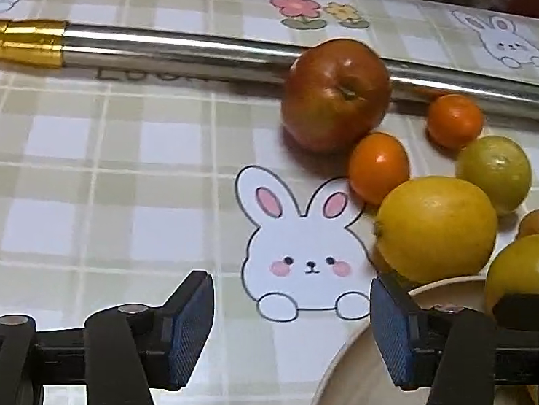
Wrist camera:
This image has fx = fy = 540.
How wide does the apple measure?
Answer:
~6.6 cm
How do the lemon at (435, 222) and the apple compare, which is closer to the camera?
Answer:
the lemon
